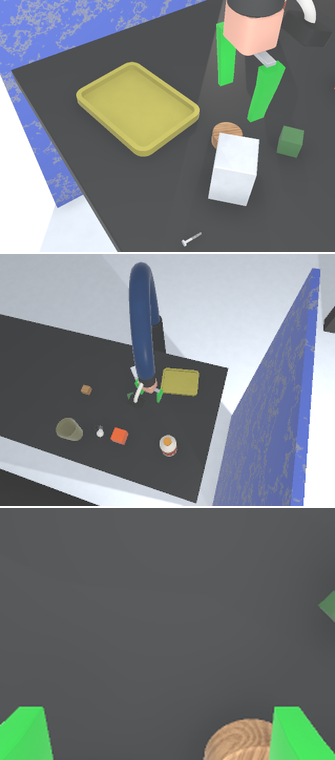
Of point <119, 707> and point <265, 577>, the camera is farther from point <119, 707>.
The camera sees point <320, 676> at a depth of 14 cm.
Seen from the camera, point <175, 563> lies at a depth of 13 cm.
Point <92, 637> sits 14 cm from the camera.
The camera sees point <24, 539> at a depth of 12 cm.
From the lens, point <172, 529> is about 12 cm away.
